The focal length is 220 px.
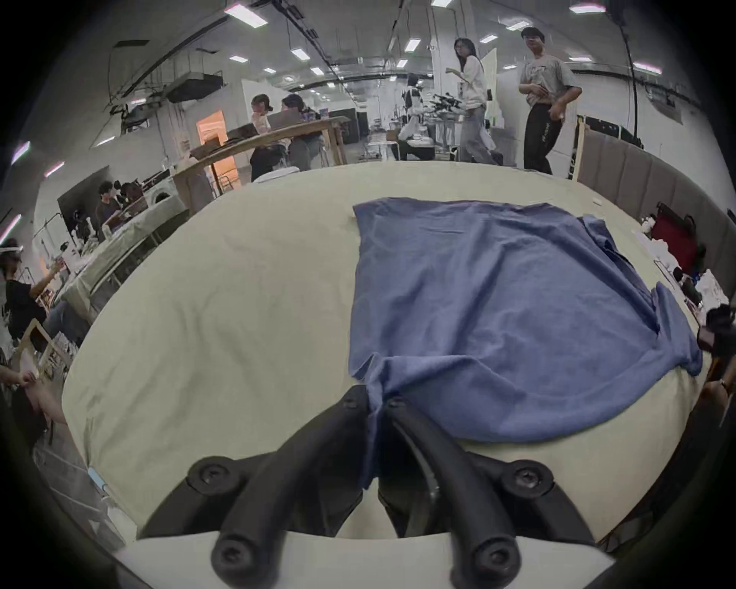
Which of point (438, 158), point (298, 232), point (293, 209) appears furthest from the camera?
point (438, 158)

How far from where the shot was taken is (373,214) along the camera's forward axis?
0.36 m

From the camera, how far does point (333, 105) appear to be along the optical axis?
218.03 inches

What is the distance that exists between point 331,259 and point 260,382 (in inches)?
7.46

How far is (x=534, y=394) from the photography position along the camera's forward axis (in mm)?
123

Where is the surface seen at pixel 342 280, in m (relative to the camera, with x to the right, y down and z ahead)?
(-0.032, -0.019, 0.269)

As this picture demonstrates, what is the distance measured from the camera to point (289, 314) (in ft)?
0.77

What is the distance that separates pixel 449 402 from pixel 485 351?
0.250 ft

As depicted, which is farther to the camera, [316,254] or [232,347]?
[316,254]

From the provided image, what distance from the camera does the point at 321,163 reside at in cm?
212.1

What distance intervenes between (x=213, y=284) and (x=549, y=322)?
1.475 feet

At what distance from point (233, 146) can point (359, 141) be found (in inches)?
260.61

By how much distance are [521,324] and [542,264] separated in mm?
134

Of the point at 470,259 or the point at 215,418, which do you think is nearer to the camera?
the point at 215,418

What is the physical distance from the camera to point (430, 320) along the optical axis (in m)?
0.21

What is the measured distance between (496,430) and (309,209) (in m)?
0.52

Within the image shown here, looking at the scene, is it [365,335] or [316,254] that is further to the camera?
[316,254]

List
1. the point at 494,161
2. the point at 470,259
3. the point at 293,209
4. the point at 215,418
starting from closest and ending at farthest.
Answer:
the point at 215,418
the point at 470,259
the point at 293,209
the point at 494,161

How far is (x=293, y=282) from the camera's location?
275mm

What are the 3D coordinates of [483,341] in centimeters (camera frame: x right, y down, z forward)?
(10.7, 4.4, 18.3)

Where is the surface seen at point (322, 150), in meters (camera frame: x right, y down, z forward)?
(-0.524, -1.646, 2.101)

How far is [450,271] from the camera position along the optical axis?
0.824 feet

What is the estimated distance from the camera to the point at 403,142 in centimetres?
287.8
